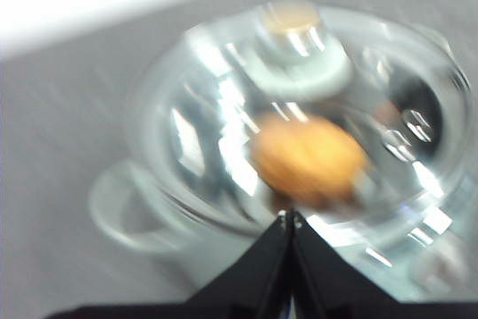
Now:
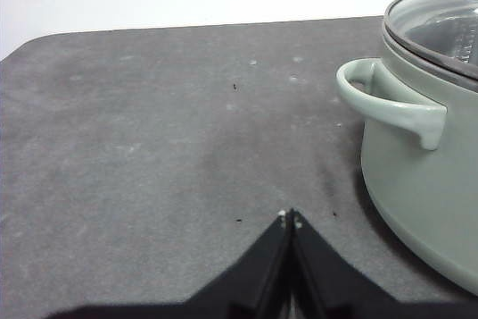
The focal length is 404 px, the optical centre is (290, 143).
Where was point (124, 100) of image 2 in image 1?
out of view
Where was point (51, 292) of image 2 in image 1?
out of view
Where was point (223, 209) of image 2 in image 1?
hidden
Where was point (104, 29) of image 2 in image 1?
out of view
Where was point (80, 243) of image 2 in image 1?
out of view
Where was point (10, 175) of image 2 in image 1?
out of view
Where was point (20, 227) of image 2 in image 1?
out of view
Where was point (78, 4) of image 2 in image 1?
out of view
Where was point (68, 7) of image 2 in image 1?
out of view
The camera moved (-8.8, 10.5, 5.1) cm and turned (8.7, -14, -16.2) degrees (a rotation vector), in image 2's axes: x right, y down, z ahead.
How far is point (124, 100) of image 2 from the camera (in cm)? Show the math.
In image 1: out of view, so can't triangulate
Depth by eye ≈ 48.5 cm
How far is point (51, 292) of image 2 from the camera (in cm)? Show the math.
In image 1: out of view, so can't triangulate
Depth by eye ≈ 25.5 cm
